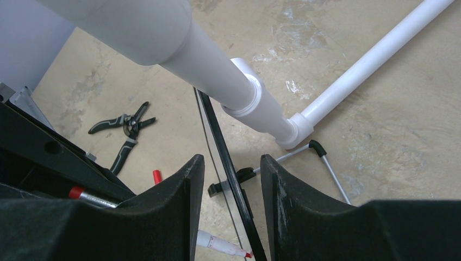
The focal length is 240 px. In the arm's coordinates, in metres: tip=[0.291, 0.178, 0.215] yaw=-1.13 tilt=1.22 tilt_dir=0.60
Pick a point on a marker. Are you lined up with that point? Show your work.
Marker: pixel (209, 241)
Where the gripper would land, going straight down: (231, 175)
Offset right in the image ≈ -0.029 m
Offset up in the image ≈ -0.040 m
Image right, in the arm's axes = (cos(yaw), sin(yaw)) = (cos(-1.13), sin(-1.13)) = (0.427, -0.904)
Image up, in the arm's axes = (-sin(yaw), cos(yaw)) = (0.904, 0.427)
Move = offset right × image right + offset up × image up = -0.029 × (0.427, -0.904) + (-0.040) × (0.904, 0.427) = (-0.049, 0.009) m
Target = tip + move = (0.291, 0.178) + (-0.049, 0.009) = (0.242, 0.187) m
Length of the move = √((-0.049)² + 0.009²) = 0.050 m
Lined up (within 0.02 m)? 0.050 ≥ 0.02, so no
